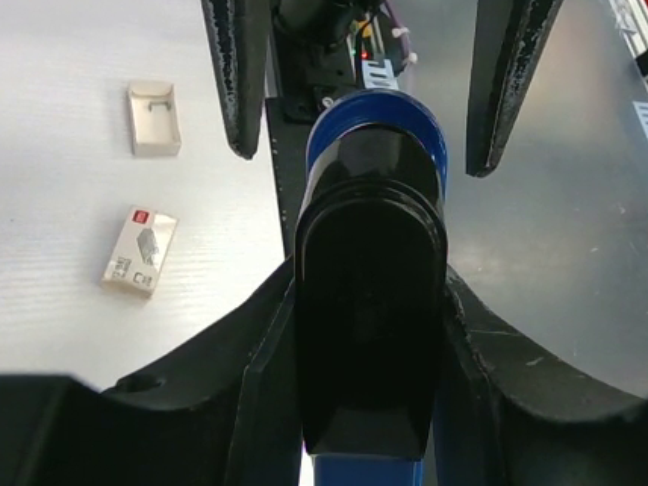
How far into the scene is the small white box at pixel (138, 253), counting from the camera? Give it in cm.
about 36.9 cm
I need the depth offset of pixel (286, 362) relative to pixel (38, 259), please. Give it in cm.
about -25.4 cm
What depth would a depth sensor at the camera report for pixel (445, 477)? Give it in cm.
about 11.0 cm
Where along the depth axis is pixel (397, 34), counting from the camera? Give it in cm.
about 54.8 cm
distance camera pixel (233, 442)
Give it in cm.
about 7.0 cm
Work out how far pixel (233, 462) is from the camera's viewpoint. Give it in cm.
about 7.1 cm
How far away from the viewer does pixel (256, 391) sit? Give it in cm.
about 8.2 cm
